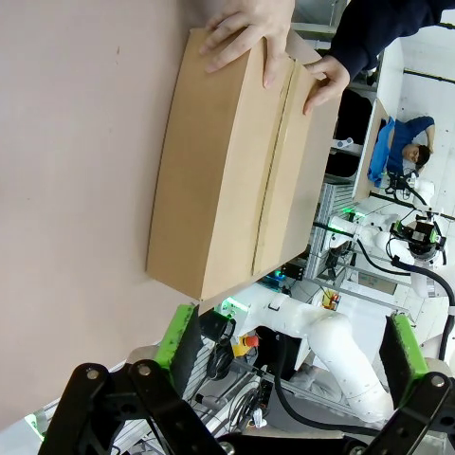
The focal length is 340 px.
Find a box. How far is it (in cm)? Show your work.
Location: (236, 160)
Edge pixels: (215, 295), (263, 66)
Span in the image = √((263 - 215)² + (295 - 66)²) = 234 px
Real span ≈ 30.9 cm
Depth = focal length × real span / span in the image = 340 × 30.9 / 234 = 44.9 cm
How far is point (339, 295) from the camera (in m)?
2.135
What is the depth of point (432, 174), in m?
3.121
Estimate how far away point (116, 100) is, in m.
0.341
